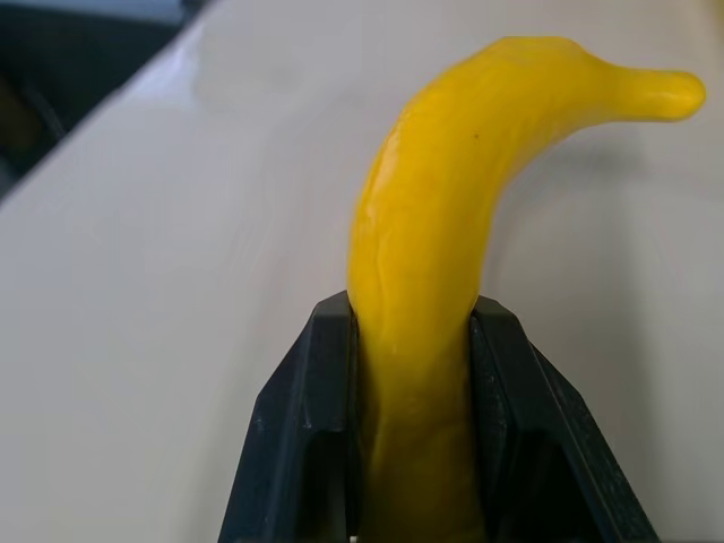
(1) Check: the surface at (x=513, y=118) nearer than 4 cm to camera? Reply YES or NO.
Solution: NO
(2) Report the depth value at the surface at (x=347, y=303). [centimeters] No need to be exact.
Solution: 8
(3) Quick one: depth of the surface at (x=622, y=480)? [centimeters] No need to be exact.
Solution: 6
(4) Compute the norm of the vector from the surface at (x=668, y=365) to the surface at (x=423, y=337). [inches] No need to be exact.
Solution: 4
